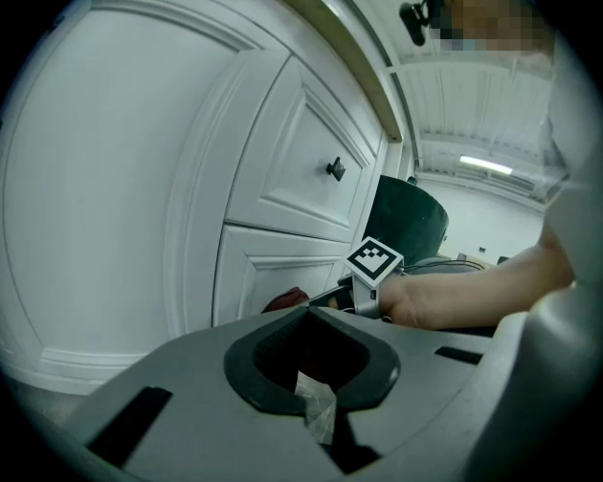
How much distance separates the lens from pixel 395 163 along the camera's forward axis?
183.0 centimetres

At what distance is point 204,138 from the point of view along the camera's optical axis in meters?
0.091

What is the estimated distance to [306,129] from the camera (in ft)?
0.522

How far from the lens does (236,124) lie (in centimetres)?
10.3

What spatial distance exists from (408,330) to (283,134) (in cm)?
20.4

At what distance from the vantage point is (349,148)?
0.741ft

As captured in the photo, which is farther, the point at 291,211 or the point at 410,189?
the point at 410,189

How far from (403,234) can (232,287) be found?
0.593 m

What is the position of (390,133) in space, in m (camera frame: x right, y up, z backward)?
(0.244, 0.294, -0.300)

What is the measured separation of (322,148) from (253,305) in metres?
0.244

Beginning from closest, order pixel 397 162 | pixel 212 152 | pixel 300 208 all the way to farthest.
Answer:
1. pixel 212 152
2. pixel 300 208
3. pixel 397 162

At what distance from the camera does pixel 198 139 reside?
88 mm

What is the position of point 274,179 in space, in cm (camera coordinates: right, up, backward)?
(-3.0, 6.9, -15.1)

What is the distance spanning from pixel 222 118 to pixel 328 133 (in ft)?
0.506

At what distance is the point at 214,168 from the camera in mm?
106

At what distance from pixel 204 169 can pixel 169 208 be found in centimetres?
4.3

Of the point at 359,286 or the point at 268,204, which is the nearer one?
the point at 268,204

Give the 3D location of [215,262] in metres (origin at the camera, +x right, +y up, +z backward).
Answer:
(-0.086, -0.022, -0.132)

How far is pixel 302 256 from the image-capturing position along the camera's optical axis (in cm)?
22.3

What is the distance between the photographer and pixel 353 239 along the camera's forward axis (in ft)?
1.096

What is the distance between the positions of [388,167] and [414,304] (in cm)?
244.4

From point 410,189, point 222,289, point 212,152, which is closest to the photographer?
point 212,152

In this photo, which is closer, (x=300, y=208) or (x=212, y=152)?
(x=212, y=152)
